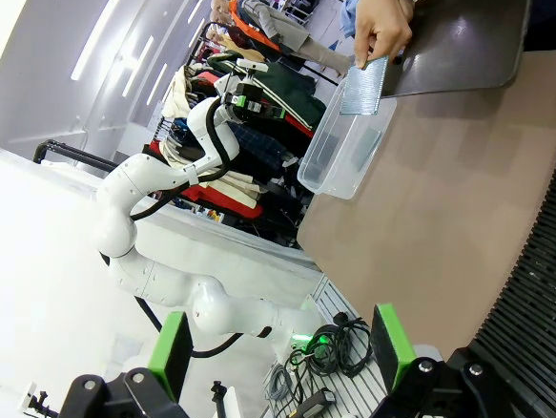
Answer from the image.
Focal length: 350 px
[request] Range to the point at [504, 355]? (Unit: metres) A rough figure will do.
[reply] Its depth is about 0.33 metres.
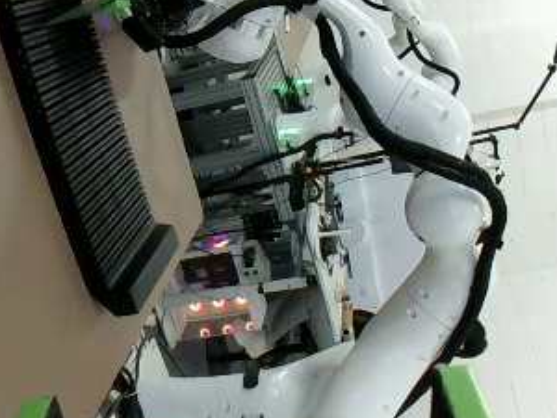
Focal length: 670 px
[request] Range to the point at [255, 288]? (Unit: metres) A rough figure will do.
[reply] Its depth is about 2.97 metres.
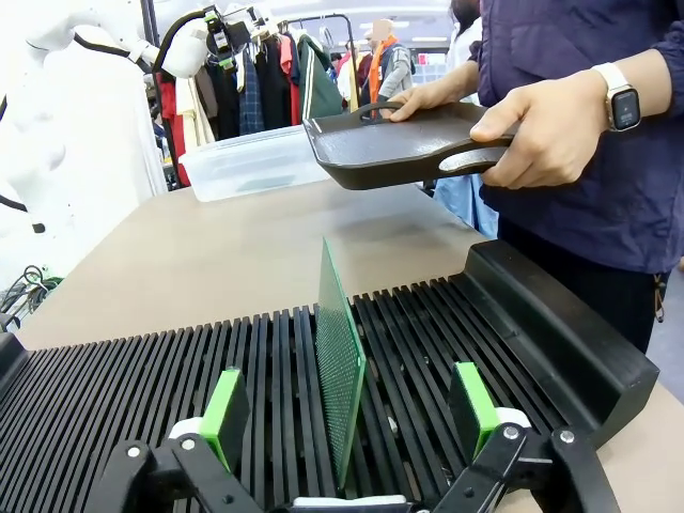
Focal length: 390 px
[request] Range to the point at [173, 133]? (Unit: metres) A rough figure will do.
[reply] Its depth is about 1.87 metres.
